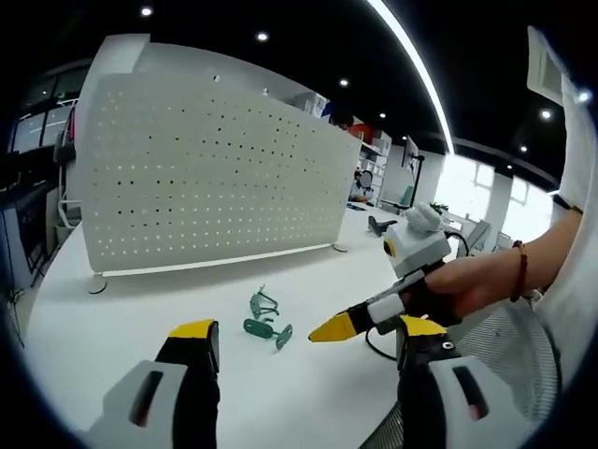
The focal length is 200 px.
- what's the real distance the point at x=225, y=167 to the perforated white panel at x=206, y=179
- In the real scene, the point at x=225, y=167 and the perforated white panel at x=206, y=179 are separated by 1.8 inches, point to point.
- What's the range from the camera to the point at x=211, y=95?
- The range from the camera to the point at x=211, y=95 is 10.6 inches.
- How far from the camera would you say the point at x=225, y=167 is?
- In camera coordinates, the point at x=225, y=167 has a depth of 13.7 inches.
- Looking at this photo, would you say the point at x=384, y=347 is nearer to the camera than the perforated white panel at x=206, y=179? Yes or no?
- Yes
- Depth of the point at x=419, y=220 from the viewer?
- The range from the camera to the point at x=419, y=220 is 7.6 inches.
